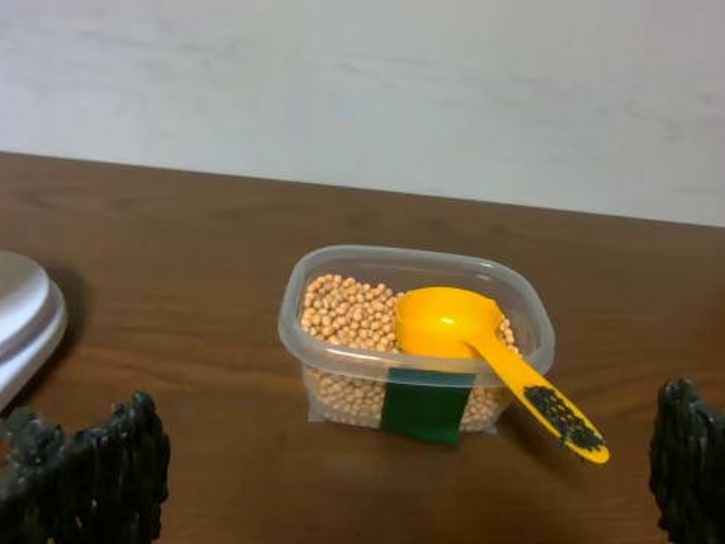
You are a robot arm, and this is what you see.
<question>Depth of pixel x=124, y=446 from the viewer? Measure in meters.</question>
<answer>Looks like 0.089 m.</answer>
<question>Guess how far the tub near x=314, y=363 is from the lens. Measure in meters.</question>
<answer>Its depth is about 0.254 m.</answer>
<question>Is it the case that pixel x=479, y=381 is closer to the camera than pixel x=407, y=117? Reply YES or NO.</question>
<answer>YES</answer>
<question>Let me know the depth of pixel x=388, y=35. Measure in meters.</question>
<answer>Its depth is about 0.523 m.</answer>
